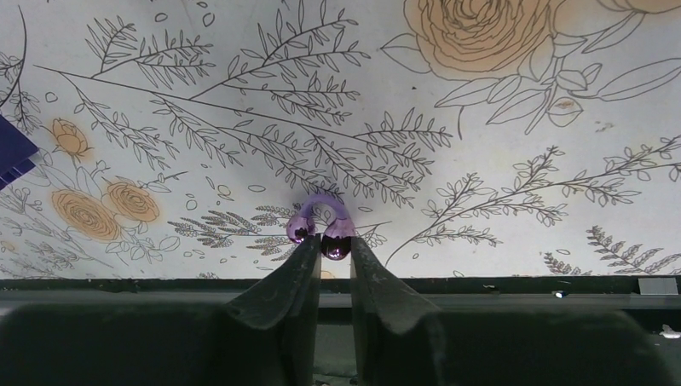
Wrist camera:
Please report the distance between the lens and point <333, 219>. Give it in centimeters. 16.0 cm
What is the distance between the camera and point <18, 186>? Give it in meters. 0.195 m
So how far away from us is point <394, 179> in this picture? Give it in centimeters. 13.9 cm
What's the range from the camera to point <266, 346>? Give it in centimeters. 4.7 cm
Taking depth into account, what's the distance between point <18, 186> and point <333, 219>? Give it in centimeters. 17.6 cm
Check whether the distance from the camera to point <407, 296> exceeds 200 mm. no
